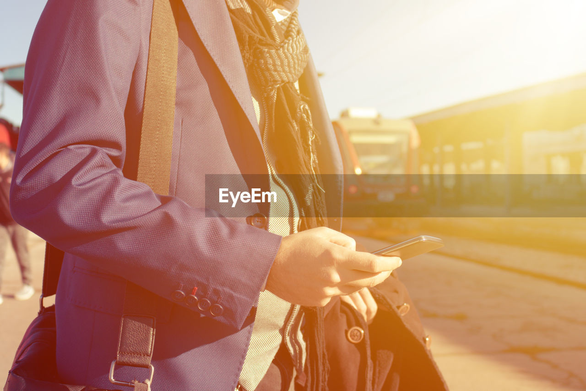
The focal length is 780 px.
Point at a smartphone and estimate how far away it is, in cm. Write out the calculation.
Location: (411, 247)
Edges: (373, 253), (443, 241)
Apparent size = sqrt((443 - 373)^2 + (253 - 241)^2) = 71 px
Physical size ≈ 8.8 cm
Depth = focal length * physical size / apparent size = 780 * 8.8 / 71 = 96.7 cm
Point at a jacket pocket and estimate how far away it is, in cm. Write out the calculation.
Location: (105, 293)
Edges: (69, 282), (170, 313)
Apparent size = sqrt((170 - 69)^2 + (313 - 282)^2) = 106 px
Physical size ≈ 13.0 cm
Depth = focal length * physical size / apparent size = 780 * 13.0 / 106 = 95.7 cm
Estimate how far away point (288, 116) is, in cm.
101.4
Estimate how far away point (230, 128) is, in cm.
98.2
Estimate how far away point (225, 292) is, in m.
0.950
